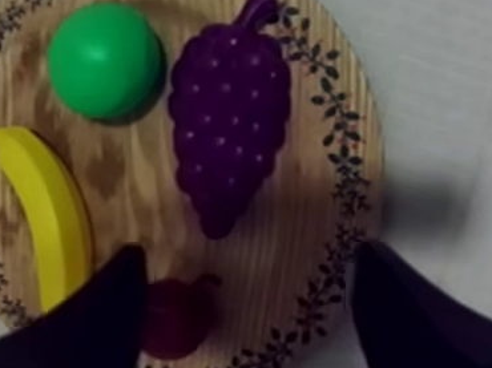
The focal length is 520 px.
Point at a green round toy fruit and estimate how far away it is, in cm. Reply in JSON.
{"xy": [104, 52], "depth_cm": 28.1}
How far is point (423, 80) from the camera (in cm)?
29.4
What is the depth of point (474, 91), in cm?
28.6
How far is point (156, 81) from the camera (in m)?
0.308
